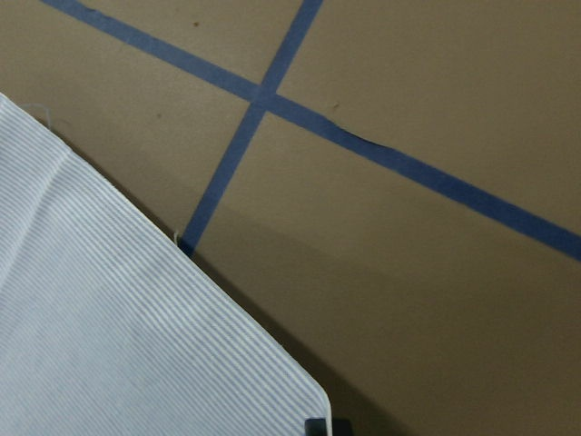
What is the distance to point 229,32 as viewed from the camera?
9.02 inches

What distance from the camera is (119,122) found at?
0.243 metres

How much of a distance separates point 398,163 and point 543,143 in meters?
0.062

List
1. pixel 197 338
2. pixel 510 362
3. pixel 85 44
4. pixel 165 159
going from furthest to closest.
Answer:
1. pixel 85 44
2. pixel 165 159
3. pixel 197 338
4. pixel 510 362

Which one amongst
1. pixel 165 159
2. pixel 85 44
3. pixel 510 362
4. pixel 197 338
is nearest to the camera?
pixel 510 362

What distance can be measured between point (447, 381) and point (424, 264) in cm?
5.2

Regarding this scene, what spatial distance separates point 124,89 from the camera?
244mm

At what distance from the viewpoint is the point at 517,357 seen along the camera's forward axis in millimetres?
180

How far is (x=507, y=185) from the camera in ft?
0.612

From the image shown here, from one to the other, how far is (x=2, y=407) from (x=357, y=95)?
268 mm

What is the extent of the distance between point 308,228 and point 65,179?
0.480ft

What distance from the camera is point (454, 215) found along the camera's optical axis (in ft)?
0.628

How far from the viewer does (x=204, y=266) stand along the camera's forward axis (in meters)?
0.222

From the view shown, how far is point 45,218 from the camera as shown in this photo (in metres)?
0.240

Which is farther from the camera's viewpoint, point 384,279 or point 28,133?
point 28,133

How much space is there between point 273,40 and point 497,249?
5.96 inches

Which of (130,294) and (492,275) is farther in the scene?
(130,294)

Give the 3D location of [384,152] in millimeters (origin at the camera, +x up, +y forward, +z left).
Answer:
(31, 202, -45)

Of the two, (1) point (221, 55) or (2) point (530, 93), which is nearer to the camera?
(2) point (530, 93)

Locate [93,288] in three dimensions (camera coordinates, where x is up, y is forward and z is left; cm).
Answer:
(-4.0, 23.1, 10.9)

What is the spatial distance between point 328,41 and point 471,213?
111mm

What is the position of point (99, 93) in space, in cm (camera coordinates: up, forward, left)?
(7.3, 24.9, 11.4)

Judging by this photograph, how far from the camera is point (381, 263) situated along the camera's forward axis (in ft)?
0.649
